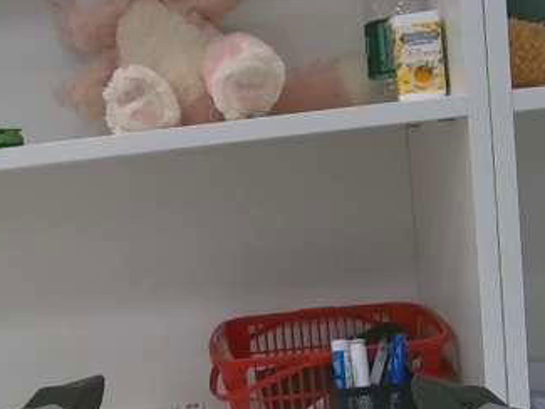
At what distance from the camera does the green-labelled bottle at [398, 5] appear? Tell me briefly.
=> Estimated at 659 millimetres.
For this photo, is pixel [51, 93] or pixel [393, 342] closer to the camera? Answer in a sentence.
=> The nearer one is pixel [393, 342].
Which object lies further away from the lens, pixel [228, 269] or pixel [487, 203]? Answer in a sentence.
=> I'd go with pixel [228, 269].
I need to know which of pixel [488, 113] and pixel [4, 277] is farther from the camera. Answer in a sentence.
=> That would be pixel [4, 277].
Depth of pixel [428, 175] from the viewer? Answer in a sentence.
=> That's 731 millimetres.
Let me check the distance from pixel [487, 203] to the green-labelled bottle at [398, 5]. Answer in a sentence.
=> I get 216 millimetres.
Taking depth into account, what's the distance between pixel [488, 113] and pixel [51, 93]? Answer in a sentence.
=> My estimate is 510 millimetres.
